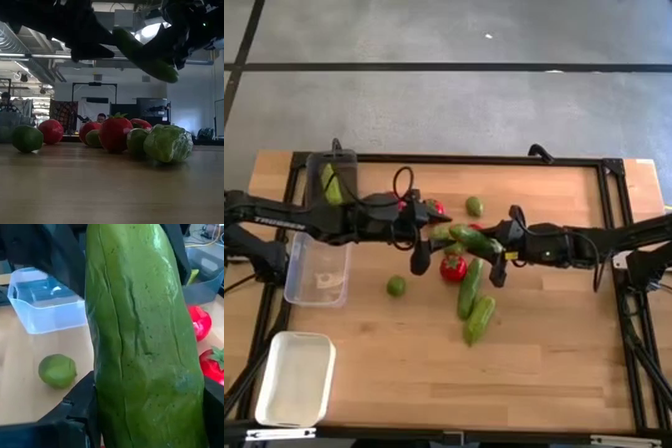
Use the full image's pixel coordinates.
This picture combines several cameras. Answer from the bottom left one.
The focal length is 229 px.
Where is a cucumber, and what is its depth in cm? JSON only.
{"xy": [144, 349], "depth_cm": 8.0}
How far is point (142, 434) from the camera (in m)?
0.077
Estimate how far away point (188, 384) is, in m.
0.082
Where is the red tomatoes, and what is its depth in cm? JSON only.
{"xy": [223, 368], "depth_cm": 28.4}
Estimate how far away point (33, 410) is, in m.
0.307
